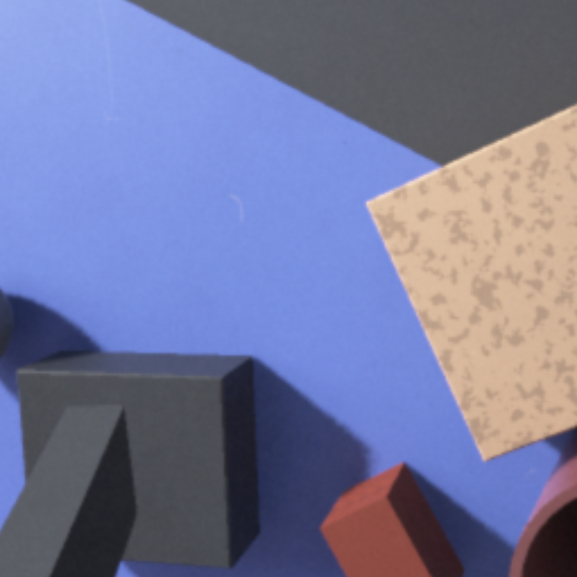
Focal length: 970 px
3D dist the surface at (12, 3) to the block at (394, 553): 23.4 cm
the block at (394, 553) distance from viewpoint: 31.2 cm
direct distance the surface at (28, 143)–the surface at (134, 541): 14.8 cm
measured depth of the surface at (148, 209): 35.3 cm
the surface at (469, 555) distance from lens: 33.9 cm
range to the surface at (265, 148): 33.6 cm
